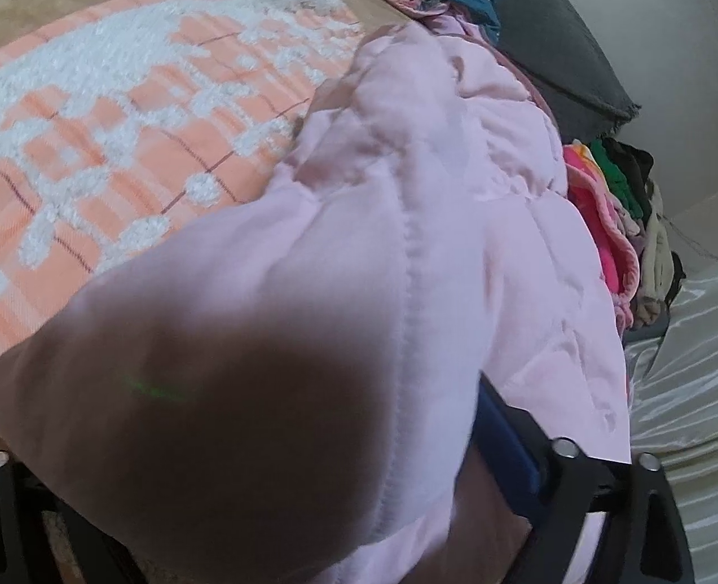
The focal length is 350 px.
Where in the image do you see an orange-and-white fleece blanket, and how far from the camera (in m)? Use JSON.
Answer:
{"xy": [58, 161], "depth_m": 0.092}

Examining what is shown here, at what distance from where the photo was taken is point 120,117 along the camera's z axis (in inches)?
4.62

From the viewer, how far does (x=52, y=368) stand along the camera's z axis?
0.217 ft

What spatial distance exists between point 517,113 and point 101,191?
0.22 metres

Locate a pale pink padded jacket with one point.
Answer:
[379, 273]

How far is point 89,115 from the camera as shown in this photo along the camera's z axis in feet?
0.35

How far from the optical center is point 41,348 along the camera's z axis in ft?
0.22

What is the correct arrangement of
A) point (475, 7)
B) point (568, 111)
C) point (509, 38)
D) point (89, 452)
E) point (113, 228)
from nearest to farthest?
point (89, 452) < point (113, 228) < point (475, 7) < point (509, 38) < point (568, 111)

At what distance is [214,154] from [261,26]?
166 mm

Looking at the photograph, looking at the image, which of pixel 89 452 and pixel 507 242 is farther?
pixel 507 242

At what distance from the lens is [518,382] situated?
0.12 m

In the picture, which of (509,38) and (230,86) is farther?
(509,38)

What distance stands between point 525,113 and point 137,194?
0.22 metres

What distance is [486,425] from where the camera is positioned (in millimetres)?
88

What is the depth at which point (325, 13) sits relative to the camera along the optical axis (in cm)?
29.1

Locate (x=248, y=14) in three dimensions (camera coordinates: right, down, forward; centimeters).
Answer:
(-8.5, -23.1, 21.0)

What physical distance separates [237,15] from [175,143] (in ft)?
0.54

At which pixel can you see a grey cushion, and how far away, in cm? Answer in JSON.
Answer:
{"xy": [560, 53], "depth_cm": 117.5}

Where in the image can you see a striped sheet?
(707, 375)

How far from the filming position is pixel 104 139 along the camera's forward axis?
0.11 metres

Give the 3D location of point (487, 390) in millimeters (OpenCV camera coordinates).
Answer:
(38, 29, 94)
